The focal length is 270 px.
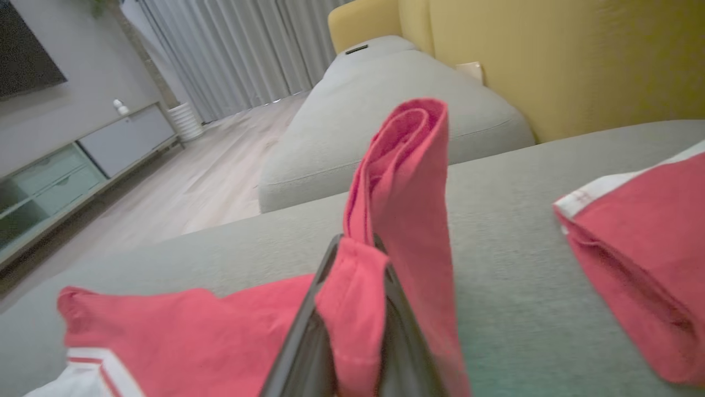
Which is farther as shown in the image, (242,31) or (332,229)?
(242,31)

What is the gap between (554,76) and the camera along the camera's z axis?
0.423m

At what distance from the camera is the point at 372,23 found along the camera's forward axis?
7.528 feet

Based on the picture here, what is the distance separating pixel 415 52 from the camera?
1.160 m

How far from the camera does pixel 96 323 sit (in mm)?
212

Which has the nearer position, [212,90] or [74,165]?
[74,165]

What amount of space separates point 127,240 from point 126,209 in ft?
1.858

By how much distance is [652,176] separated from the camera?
159 millimetres

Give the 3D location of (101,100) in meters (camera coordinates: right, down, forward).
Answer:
(-2.285, -1.090, 2.362)

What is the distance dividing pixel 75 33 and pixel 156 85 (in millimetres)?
720

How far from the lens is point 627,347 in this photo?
0.128 m

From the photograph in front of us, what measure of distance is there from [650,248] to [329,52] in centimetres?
368.8

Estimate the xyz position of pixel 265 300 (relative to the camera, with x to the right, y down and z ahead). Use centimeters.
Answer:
(-6.4, 5.9, 19.8)

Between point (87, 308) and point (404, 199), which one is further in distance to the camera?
point (87, 308)

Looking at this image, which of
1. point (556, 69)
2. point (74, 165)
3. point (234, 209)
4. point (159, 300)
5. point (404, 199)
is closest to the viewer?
point (404, 199)

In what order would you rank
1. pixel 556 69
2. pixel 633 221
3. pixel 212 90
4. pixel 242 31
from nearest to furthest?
pixel 633 221
pixel 556 69
pixel 242 31
pixel 212 90

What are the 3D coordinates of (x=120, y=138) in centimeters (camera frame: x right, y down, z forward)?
(-185.1, -65.1, 209.5)

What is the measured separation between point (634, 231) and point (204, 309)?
0.276 m

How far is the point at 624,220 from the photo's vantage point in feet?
0.506

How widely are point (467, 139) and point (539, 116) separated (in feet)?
0.474

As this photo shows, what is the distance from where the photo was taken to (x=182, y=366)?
0.169 m

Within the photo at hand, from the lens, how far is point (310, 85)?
3.416 m

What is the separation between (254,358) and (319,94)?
969 mm
